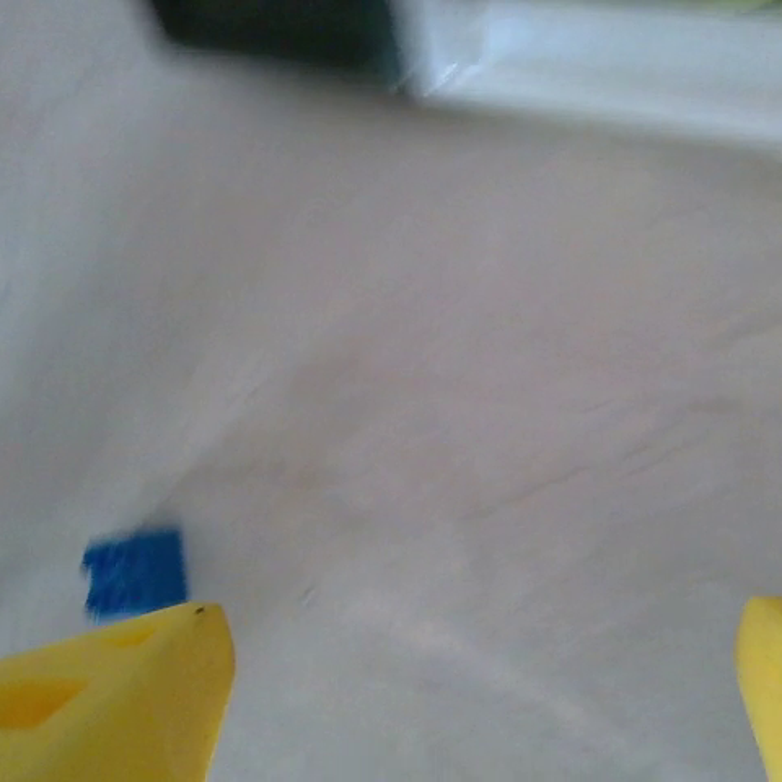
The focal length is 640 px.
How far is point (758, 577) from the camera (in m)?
0.171
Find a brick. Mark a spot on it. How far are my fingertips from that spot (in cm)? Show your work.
Where the fingertips would meet: pixel (481, 634), depth ≈ 9.3 cm
Brick: pixel (134, 572), depth ≈ 24.2 cm
Forward = object depth - fingertip depth = 24.2 - 9.3 = 14.9 cm
Right of the fingertips ≈ -13.0 cm
Down from the fingertips ≈ 3.3 cm
Total distance = sqrt(forward^2 + right^2 + down^2) = sqrt(14.9^2 + (-13.0)^2 + 3.3^2) = 20.0 cm
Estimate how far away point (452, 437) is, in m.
0.212
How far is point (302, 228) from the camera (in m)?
0.244
